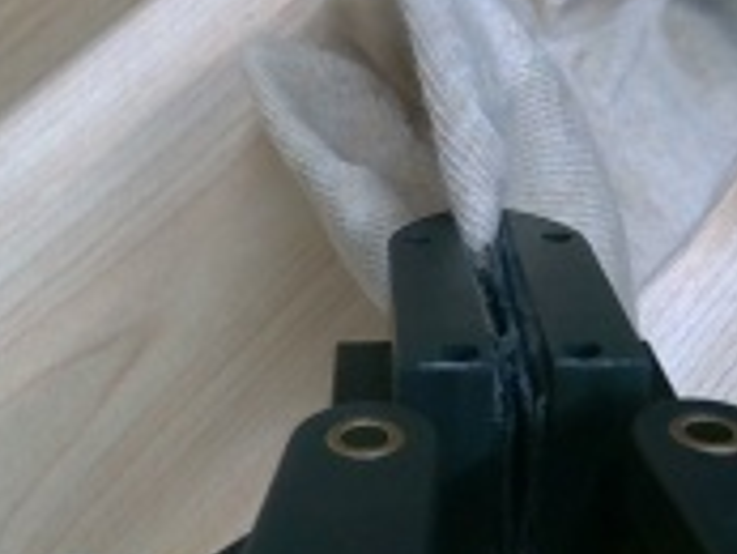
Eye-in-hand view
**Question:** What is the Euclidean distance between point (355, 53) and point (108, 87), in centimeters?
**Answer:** 4.6 centimeters

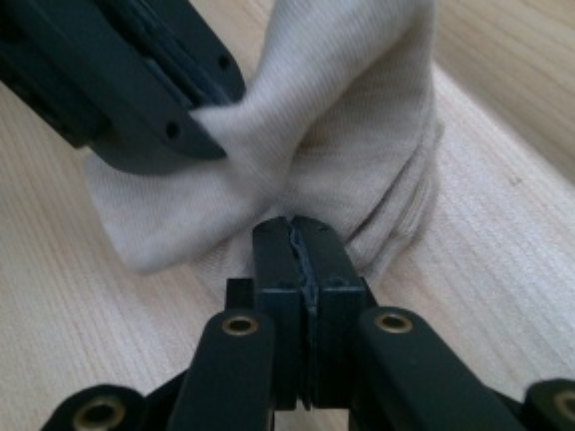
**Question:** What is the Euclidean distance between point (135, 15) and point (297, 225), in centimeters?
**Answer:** 4.9 centimeters

